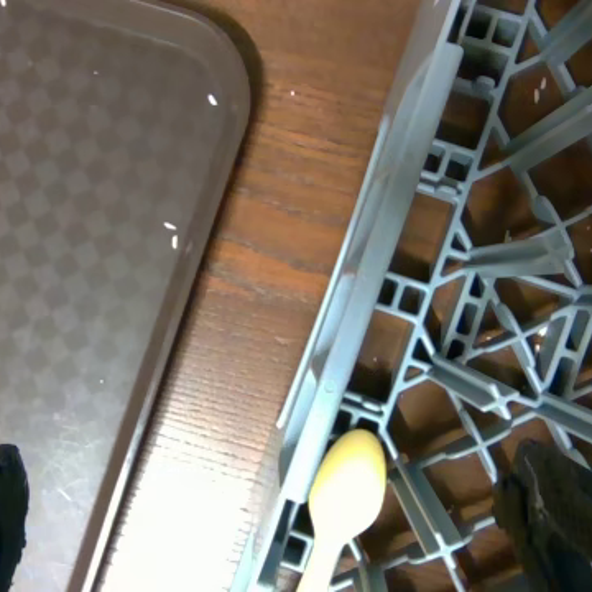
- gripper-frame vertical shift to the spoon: down: 11 centimetres
